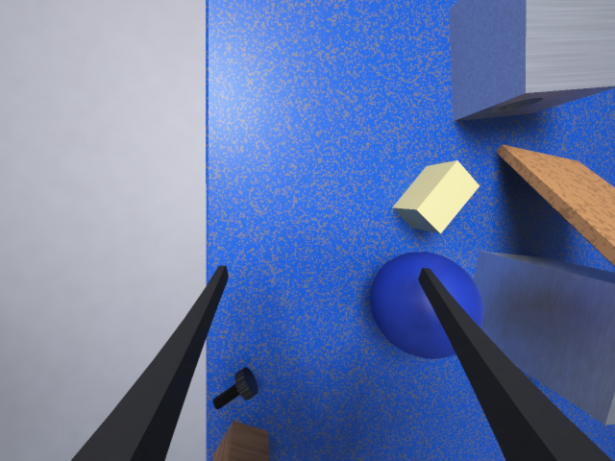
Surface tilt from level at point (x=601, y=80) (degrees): 0°
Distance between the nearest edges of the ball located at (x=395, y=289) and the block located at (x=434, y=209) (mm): 14 mm
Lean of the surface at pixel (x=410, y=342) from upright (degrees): 40°
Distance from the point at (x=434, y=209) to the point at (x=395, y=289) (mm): 60 mm
